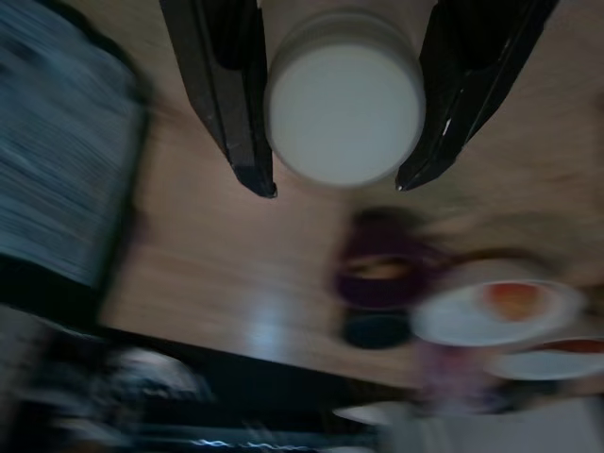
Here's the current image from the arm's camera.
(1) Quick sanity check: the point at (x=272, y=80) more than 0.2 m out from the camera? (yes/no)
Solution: No
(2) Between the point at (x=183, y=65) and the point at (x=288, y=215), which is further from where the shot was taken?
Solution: The point at (x=288, y=215)
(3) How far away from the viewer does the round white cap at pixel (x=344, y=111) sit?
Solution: 0.074 m
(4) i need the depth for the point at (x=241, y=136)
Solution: 0.077 m
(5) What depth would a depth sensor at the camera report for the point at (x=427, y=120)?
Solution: 0.082 m
